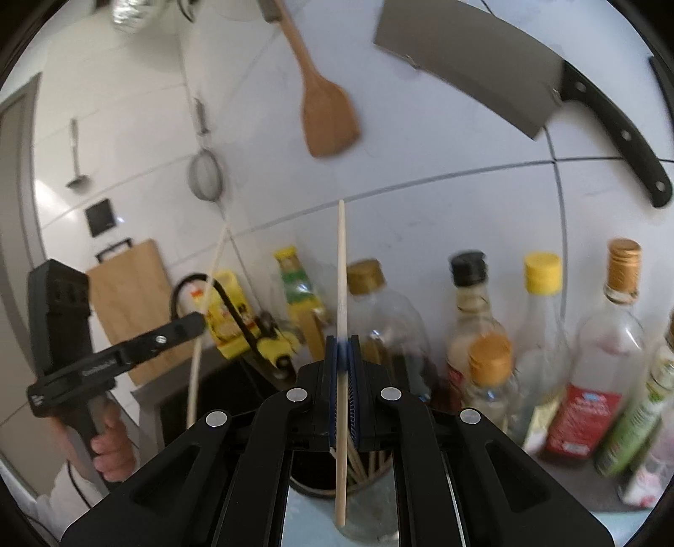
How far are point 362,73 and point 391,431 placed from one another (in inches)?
12.06

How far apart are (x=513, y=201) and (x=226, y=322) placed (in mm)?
713

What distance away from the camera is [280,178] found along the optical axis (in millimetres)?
415

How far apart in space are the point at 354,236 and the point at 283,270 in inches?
5.59

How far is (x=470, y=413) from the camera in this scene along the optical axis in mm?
66

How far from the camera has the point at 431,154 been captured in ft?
0.705

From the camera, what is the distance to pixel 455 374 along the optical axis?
21.4 cm

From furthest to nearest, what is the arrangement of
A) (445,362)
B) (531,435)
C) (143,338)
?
1. (445,362)
2. (531,435)
3. (143,338)

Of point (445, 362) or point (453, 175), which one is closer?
point (453, 175)

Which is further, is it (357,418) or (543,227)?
(543,227)

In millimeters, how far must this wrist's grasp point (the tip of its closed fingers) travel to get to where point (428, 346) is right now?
150

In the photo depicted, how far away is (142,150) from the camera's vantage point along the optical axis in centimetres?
54.3

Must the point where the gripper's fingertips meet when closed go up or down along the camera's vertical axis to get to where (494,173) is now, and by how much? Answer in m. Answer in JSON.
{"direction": "up", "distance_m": 0.127}

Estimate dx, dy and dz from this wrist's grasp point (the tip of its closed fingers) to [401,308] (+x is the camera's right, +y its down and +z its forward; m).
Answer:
(0.059, -0.010, 0.102)

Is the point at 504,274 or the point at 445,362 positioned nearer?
the point at 504,274

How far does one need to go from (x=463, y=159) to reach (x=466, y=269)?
0.332 feet

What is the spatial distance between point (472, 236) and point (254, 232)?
0.500 metres

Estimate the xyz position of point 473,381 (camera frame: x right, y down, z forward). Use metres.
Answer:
(0.100, 0.074, 0.160)

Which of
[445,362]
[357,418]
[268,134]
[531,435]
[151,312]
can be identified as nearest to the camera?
[357,418]

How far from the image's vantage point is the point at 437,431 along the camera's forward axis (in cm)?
6.7

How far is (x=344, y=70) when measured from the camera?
22.6cm

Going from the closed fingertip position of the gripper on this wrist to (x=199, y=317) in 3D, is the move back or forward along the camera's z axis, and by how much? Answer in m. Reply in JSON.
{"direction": "forward", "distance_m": 0.051}

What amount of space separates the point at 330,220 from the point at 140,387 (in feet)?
2.405

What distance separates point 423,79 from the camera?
0.578 ft

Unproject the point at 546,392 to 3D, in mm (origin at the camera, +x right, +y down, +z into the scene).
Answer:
(175, 94, 147)

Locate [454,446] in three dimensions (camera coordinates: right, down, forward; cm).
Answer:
(3.6, 5.1, 6.1)

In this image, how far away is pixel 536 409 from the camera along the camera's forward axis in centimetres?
15.1
